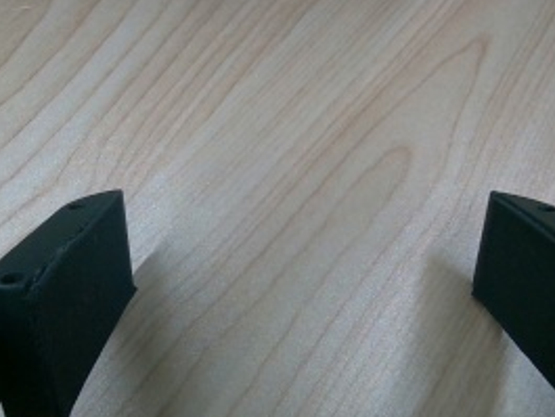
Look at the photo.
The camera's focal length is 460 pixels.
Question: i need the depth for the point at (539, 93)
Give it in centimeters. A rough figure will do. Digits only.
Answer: 13

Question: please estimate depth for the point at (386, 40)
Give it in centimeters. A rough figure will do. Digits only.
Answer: 14

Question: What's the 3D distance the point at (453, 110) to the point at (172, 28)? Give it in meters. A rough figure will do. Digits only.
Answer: 0.09

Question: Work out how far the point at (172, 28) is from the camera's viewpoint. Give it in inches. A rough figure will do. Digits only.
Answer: 5

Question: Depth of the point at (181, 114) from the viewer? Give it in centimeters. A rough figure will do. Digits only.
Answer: 12

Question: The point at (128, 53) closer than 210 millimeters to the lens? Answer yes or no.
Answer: Yes

